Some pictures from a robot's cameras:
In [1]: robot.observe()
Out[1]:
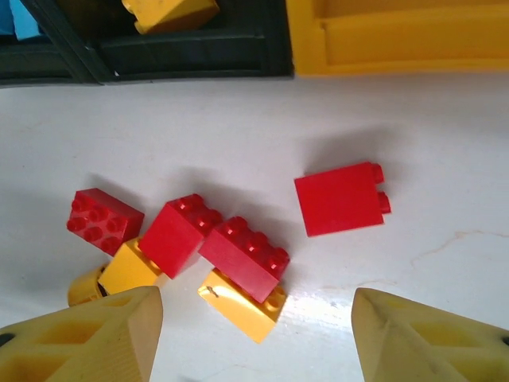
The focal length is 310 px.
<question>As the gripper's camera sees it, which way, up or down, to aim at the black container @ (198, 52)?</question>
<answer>up</answer>
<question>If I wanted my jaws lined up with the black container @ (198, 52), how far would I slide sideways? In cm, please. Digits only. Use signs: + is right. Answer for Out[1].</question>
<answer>-3.0</answer>
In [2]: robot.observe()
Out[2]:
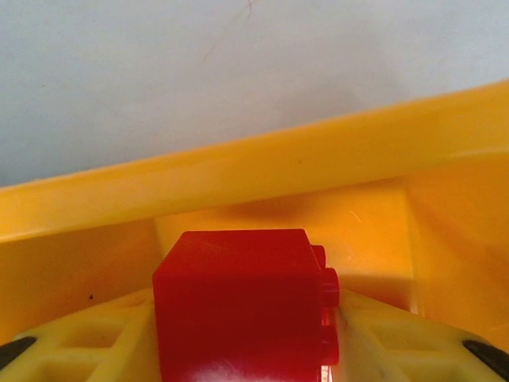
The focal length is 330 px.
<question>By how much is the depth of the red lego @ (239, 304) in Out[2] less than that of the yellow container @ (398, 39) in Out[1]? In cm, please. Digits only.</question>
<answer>5.6</answer>
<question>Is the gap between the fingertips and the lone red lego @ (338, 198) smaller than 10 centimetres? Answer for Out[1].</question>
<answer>Yes</answer>
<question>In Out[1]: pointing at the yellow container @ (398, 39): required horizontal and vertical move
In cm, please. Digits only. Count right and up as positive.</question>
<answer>[5.9, 7.0]</answer>
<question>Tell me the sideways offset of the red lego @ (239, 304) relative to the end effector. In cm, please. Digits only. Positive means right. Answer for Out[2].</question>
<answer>-0.3</answer>
